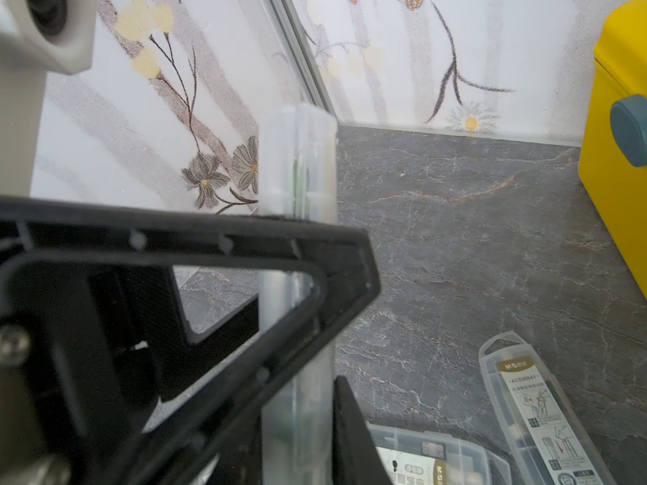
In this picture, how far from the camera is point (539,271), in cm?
Close to 30.5 cm.
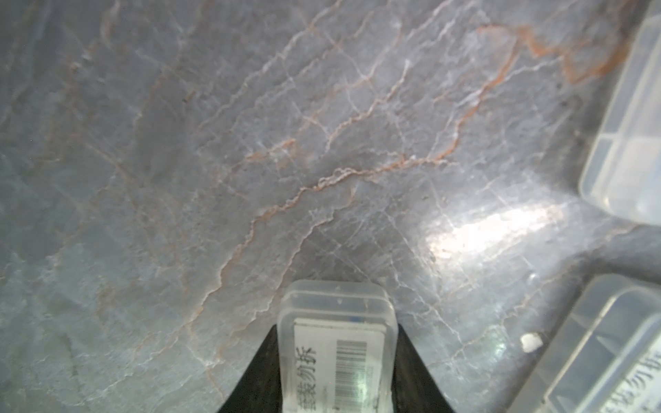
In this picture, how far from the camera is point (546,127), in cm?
Close to 7.0 cm.
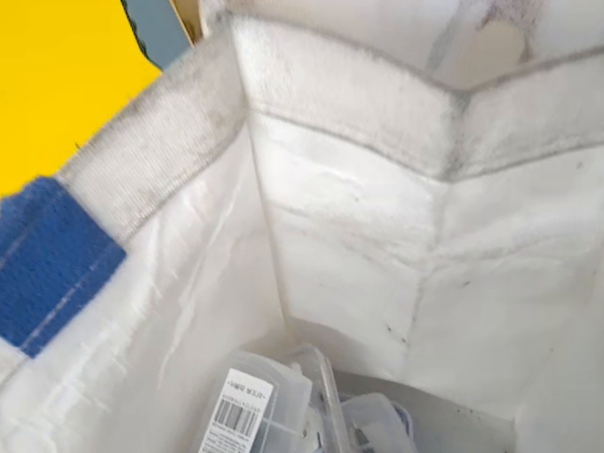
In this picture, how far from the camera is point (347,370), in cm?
Close to 29.6 cm.
